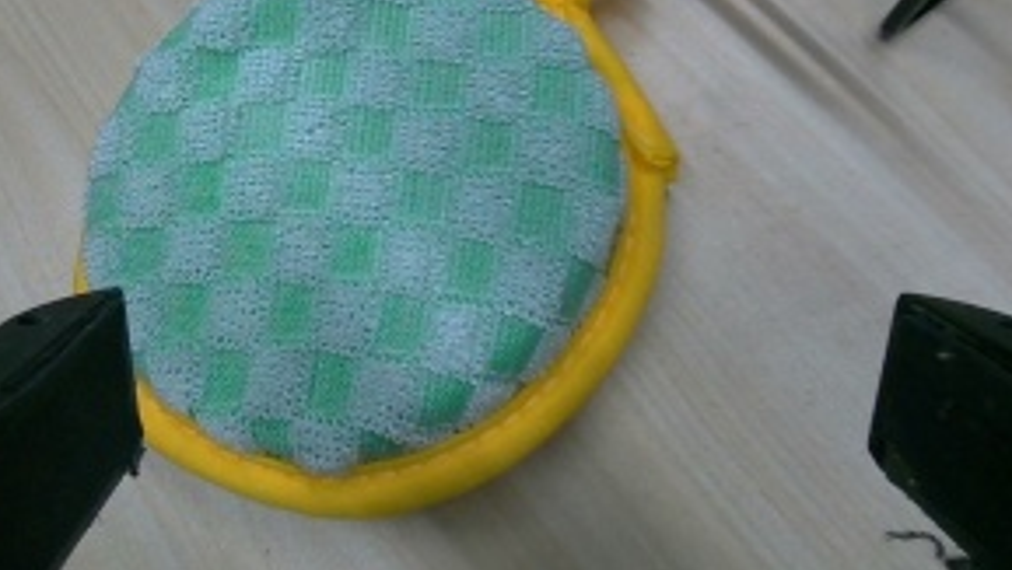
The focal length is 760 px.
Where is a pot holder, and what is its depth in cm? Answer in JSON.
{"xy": [383, 155], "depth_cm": 14.2}
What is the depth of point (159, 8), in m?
0.20
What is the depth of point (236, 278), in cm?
14.1
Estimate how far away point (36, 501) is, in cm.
6.9
